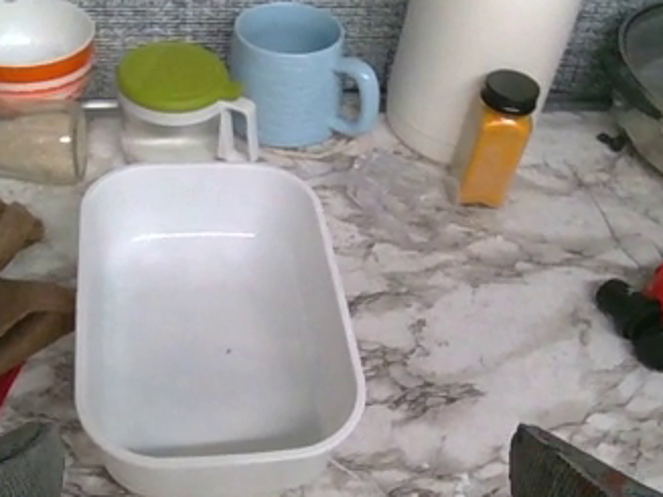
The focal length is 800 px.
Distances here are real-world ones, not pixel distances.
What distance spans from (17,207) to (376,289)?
25.9 centimetres

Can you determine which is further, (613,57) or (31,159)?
(613,57)

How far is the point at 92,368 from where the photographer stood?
45.6cm

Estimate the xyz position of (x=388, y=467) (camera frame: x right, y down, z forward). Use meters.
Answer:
(0.036, 0.137, 0.489)

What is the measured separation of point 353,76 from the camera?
0.651 metres

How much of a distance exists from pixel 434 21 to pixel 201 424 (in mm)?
365

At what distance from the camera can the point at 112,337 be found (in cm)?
52.4

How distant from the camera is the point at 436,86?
0.669 metres

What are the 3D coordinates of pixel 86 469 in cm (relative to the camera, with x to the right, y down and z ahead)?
(-14.7, 13.1, 45.6)

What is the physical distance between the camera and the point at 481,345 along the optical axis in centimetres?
57.4

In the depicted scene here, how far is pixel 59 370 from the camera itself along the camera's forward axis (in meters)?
0.502

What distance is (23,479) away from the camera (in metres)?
0.124

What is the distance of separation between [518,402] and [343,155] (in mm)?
273

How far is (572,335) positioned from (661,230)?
167 mm

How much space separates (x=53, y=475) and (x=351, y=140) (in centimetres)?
59.0

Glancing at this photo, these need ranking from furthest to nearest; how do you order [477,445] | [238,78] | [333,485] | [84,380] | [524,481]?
[238,78] > [477,445] > [333,485] > [84,380] > [524,481]

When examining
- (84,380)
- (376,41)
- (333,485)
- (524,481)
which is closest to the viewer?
(524,481)

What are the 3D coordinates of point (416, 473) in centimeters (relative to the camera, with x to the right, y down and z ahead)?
(5.3, 14.1, 48.9)

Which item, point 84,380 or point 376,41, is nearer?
point 84,380

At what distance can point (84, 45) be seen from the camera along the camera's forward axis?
24.64 inches

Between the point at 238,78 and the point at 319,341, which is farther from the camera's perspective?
the point at 238,78

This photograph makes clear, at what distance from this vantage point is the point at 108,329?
528 mm

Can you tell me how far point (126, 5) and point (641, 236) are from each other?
48.5 centimetres
